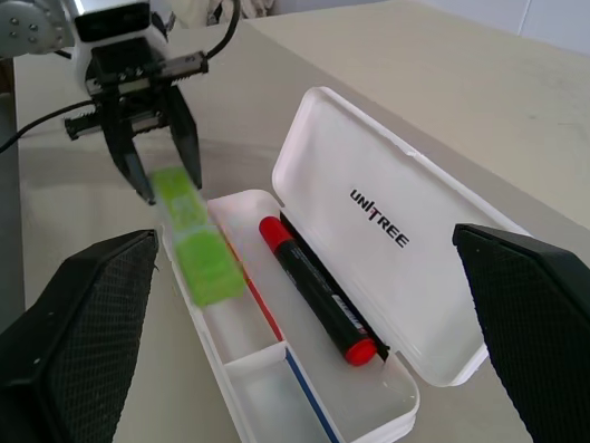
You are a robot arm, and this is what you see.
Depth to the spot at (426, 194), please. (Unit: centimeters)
22.8

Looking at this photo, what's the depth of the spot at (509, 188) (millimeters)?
387

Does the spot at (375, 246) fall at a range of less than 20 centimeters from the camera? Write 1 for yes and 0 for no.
0

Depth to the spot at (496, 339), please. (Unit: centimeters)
8.6

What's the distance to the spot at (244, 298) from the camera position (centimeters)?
27.8

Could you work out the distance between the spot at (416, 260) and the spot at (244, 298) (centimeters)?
10.8

